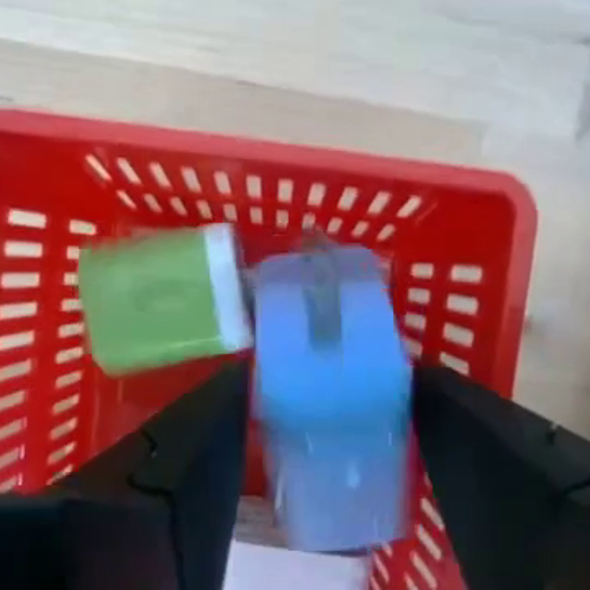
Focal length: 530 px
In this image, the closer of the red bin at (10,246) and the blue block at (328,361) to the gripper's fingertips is the blue block.
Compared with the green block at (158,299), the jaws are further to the right in the image.
